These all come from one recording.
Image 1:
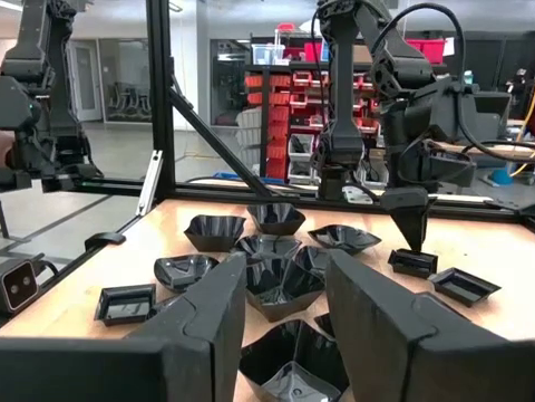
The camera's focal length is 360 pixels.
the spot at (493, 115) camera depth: 2.2m
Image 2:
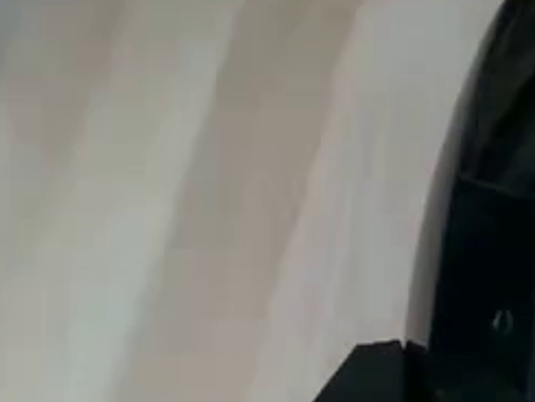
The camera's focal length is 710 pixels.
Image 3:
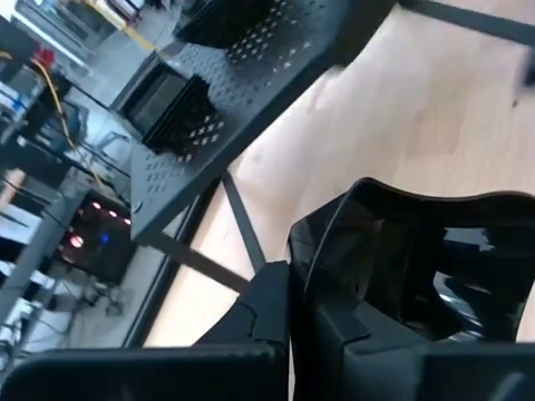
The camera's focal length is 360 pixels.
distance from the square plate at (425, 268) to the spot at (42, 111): 2.8m
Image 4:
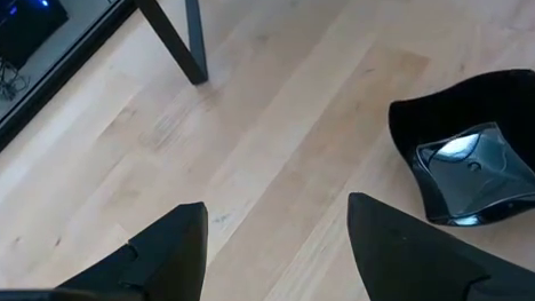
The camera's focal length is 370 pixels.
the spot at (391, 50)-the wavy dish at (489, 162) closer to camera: the wavy dish at (489, 162)
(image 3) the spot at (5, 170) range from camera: 2.4m
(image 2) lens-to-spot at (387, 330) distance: 0.2m
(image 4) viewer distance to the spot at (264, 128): 0.3m
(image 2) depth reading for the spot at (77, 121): 0.3m
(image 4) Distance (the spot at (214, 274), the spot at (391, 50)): 0.2m
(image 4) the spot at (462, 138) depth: 0.3m
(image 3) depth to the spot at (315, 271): 0.1m
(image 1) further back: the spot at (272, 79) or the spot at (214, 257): the spot at (272, 79)
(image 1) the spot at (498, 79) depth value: 3.8m
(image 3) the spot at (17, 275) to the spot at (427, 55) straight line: 2.6m
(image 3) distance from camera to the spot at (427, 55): 0.4m
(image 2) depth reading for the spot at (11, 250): 0.3m
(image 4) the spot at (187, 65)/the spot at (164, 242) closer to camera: the spot at (164, 242)
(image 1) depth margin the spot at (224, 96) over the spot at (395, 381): 4.9m
